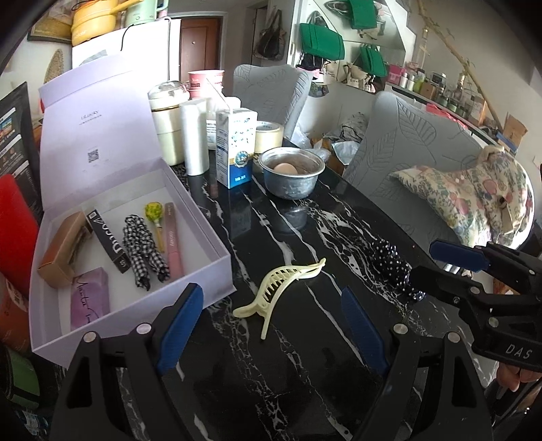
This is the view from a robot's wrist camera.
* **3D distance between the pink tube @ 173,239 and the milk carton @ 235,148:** 155 millimetres
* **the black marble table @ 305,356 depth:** 160 millimetres
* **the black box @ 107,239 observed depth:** 190 millimetres
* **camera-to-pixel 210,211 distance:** 282 millimetres
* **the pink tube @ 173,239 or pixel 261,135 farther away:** pixel 261,135
